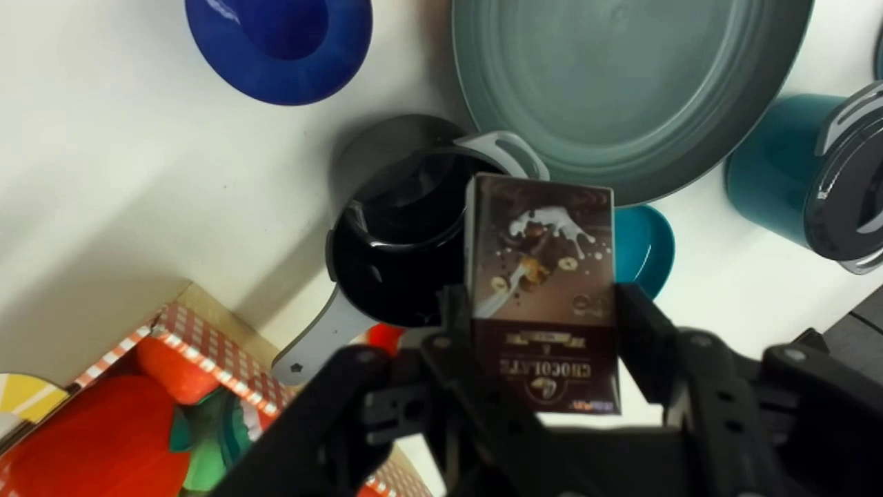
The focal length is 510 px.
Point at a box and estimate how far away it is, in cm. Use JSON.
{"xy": [538, 221], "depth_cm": 15.4}
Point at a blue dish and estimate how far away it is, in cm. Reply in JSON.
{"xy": [283, 47], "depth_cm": 29.6}
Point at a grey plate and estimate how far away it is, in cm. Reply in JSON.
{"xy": [632, 83], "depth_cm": 36.4}
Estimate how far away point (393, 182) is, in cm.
34.6
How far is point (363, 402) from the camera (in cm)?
10.6
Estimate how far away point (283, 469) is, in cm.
8.5
